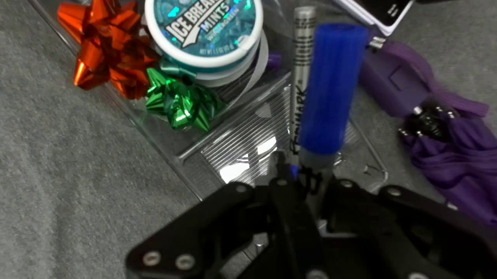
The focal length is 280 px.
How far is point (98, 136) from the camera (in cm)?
25.2
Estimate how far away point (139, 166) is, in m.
0.261
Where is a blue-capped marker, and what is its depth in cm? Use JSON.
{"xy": [332, 89], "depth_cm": 11.3}
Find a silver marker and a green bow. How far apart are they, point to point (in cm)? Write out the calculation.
Silver marker: at (302, 58), depth ≈ 19.0 cm
Green bow: at (182, 100), depth ≈ 20.0 cm
Gap in the image plane ≈ 8.6 cm
Depth gap = 20.0 - 19.0 = 1.0 cm
Distance = √(gap in the image plane² + depth gap²) = √(8.6² + 1.0²) = 8.7 cm
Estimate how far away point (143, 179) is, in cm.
26.3
